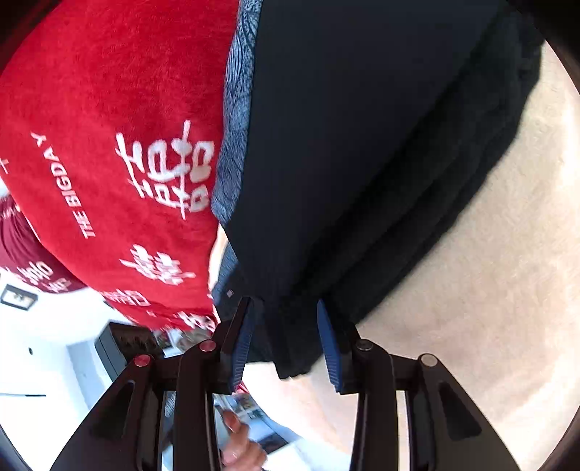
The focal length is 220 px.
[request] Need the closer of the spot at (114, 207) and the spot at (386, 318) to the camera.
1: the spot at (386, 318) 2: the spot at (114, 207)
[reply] 1
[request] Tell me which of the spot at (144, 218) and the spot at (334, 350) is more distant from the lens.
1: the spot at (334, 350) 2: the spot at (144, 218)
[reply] 2
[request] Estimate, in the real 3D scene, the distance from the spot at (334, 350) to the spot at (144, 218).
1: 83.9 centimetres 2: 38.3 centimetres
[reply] 2
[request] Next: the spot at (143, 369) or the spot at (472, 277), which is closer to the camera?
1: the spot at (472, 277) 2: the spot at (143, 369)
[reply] 2
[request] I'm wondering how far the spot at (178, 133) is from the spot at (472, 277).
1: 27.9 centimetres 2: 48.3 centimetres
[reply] 1
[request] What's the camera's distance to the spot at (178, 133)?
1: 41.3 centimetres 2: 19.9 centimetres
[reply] 2
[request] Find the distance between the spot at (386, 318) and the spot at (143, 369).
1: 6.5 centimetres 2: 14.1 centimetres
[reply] 2
